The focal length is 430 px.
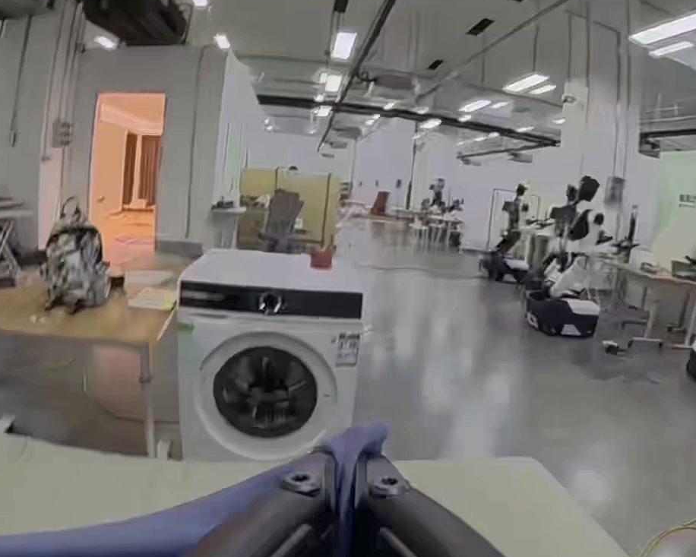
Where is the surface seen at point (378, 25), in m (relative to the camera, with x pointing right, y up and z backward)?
(0.459, 3.789, -5.762)

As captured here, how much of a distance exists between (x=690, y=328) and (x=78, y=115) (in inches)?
331.26

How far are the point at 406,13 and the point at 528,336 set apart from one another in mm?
6956

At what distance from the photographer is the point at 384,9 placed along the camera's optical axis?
16.967ft

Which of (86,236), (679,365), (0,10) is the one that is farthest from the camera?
(0,10)

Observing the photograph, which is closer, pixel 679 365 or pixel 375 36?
pixel 679 365

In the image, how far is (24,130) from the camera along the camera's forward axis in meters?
4.617

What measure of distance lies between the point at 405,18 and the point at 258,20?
292.5 centimetres

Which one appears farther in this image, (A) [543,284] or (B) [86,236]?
(A) [543,284]

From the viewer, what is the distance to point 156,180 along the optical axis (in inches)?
229.51

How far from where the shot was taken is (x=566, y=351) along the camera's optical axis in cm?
354.0

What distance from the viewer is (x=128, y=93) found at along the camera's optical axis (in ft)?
17.996

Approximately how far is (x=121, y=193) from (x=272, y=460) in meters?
6.136

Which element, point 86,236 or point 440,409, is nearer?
point 86,236

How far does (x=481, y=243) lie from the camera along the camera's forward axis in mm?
7326

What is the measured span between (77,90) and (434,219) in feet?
20.277

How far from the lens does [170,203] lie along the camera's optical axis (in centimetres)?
588.7

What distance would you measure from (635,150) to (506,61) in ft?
10.117

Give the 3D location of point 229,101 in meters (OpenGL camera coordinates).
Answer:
(-1.834, 2.745, -6.191)

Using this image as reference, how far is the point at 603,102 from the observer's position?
5.469 meters

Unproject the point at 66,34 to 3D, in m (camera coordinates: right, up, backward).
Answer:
(-4.005, 3.452, -4.643)

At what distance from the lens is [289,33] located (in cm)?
753.9

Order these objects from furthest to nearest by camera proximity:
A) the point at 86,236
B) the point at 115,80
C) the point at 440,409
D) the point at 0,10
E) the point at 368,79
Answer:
the point at 368,79 > the point at 115,80 > the point at 0,10 > the point at 440,409 > the point at 86,236
